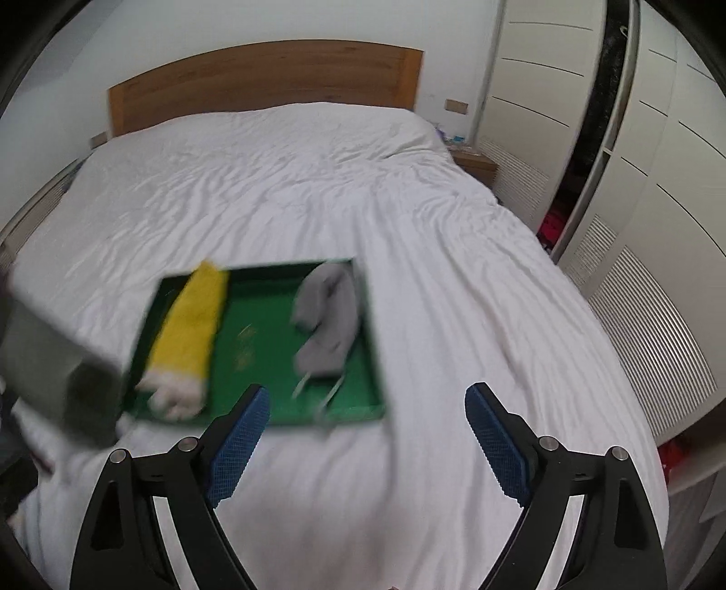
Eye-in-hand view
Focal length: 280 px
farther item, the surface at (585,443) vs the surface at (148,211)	The surface at (148,211)
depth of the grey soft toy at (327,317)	0.28 m
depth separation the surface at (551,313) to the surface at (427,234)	0.11 m
